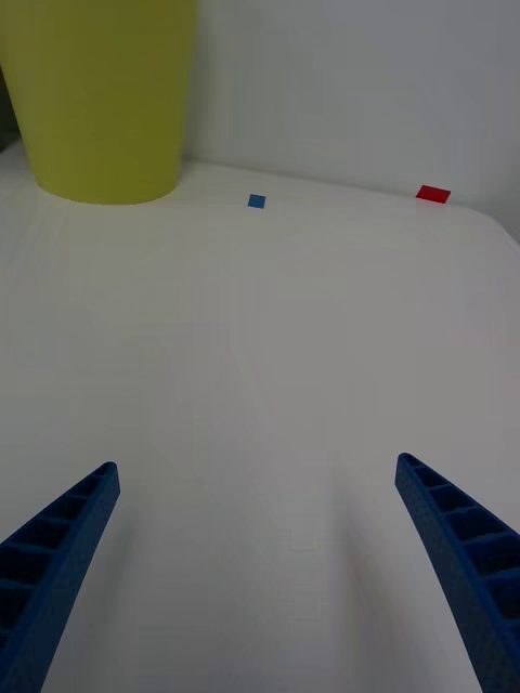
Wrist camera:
Q: Which is further into the scene, the spot at (23, 276) or the spot at (436, 203)? Reply in plain English.
A: The spot at (436, 203).
Q: distance from the spot at (436, 203) to the spot at (218, 142)? Roughly is fine. Reply in plain English.
A: Estimated: 31 cm.
Q: Which has the larger depth value, the spot at (218, 142) or the spot at (130, 238)? Reply in plain English.
A: That's the spot at (218, 142).
Q: Q: distance between the spot at (449, 650) and the spot at (504, 127)? Roughly is fine. Reply in plain English.
A: My estimate is 60 cm.
Q: what is distance of the spot at (504, 127) to the camera
Roughly is fine. Reply in plain English.
A: I'd estimate 54 cm.
Q: Which is nearer to the camera, would you say: the spot at (449, 650) or the spot at (174, 457)? Reply in plain English.
A: The spot at (449, 650), it seems.
Q: Please compute the straight-line distance between the spot at (23, 276) and the spot at (174, 457). Roughly is fine. Reply in plain English.
A: My estimate is 20 cm.
